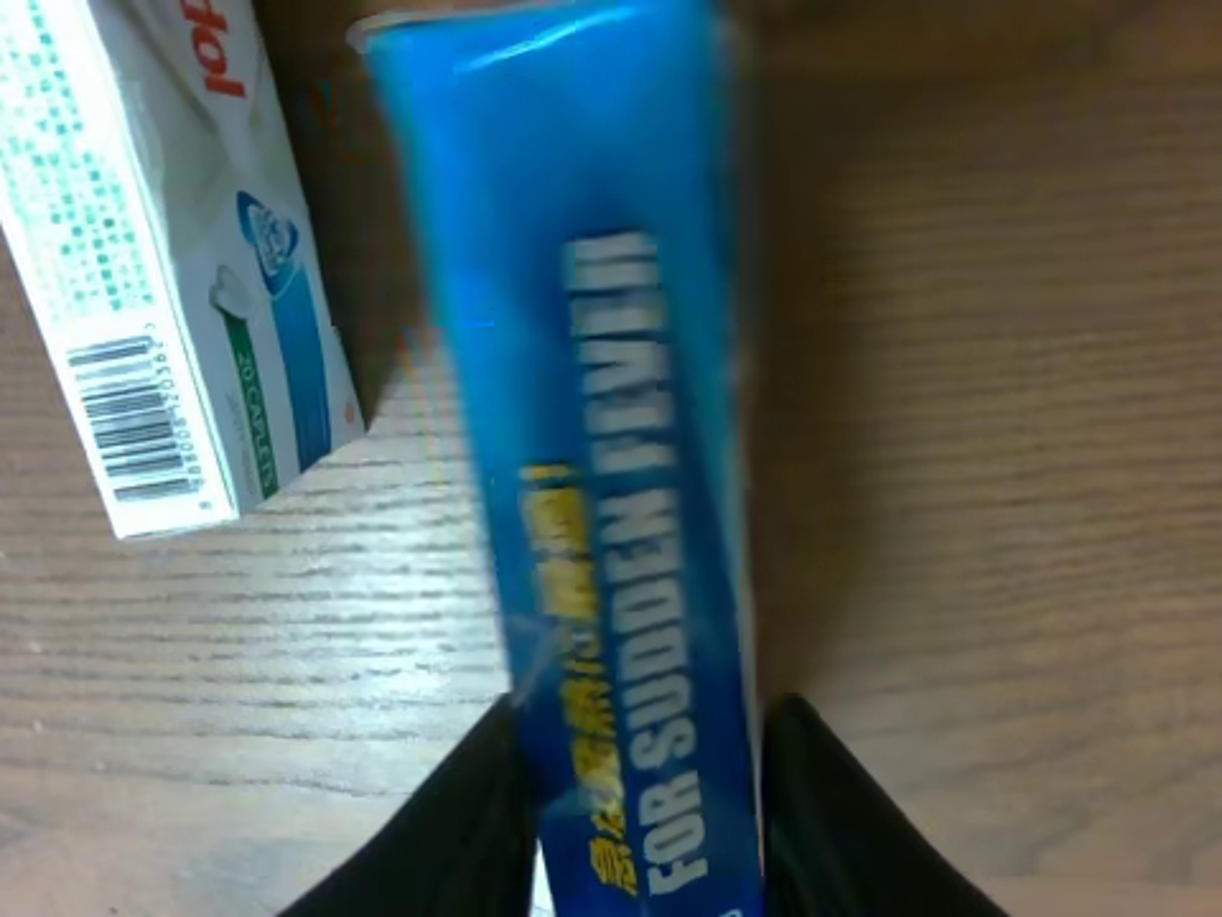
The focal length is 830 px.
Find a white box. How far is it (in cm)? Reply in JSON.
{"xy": [151, 255], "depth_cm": 12.1}
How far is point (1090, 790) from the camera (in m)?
0.19
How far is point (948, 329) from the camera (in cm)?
16.4
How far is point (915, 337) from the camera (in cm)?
16.5
